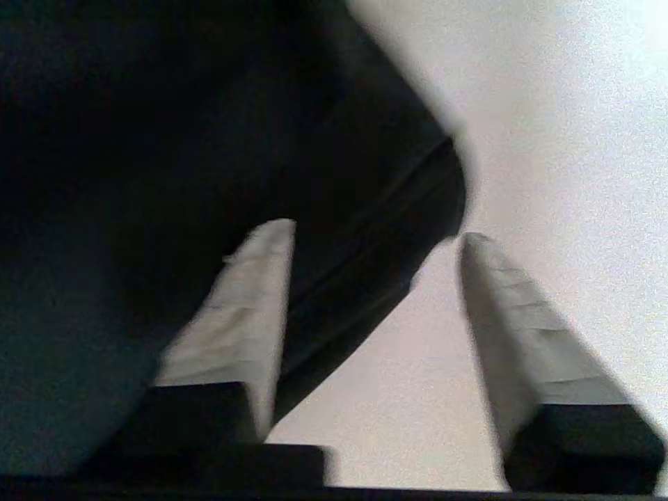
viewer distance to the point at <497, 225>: 28.2 cm
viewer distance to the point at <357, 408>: 23.6 cm
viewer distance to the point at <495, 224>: 28.1 cm
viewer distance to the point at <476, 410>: 26.9 cm
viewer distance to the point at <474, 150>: 27.7 cm
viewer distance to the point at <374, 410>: 24.0 cm
